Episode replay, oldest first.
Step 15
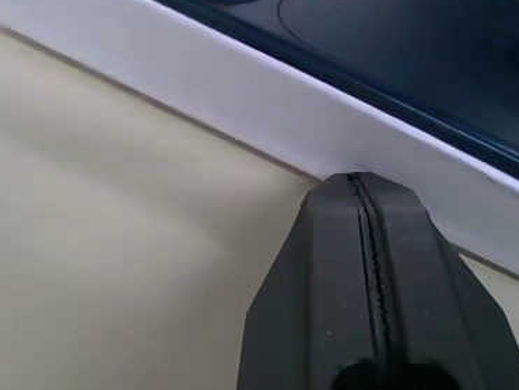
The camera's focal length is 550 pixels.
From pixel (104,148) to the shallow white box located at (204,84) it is 21 mm.
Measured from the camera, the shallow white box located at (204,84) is 98 mm away.
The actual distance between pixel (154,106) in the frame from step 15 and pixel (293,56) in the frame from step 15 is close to 31 mm.
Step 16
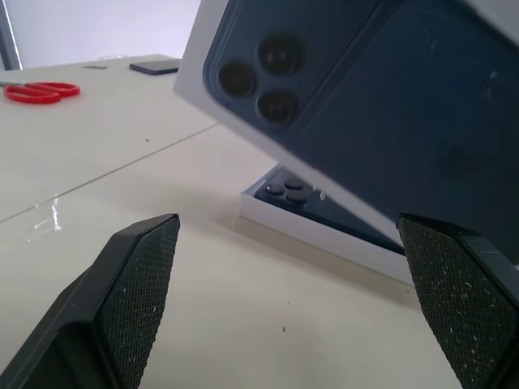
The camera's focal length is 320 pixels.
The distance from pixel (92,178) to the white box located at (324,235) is 203 mm.
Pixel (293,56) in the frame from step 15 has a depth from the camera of 92 mm.
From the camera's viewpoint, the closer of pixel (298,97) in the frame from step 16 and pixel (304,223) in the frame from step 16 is pixel (298,97) in the frame from step 16.
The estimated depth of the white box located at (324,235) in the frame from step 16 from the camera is 223 mm.
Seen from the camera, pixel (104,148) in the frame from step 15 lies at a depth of 100 mm.
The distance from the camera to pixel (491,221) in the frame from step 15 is 95 mm.
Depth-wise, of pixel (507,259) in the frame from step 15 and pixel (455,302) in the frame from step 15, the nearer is pixel (455,302) in the frame from step 15.
